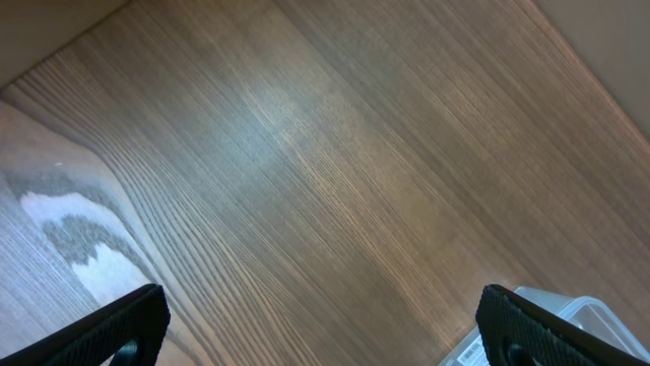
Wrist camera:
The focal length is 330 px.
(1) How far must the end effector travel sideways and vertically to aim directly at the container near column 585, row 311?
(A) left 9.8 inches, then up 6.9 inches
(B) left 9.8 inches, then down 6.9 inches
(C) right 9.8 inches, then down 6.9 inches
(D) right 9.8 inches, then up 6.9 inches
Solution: C
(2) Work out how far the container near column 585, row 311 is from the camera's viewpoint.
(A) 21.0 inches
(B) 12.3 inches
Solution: B
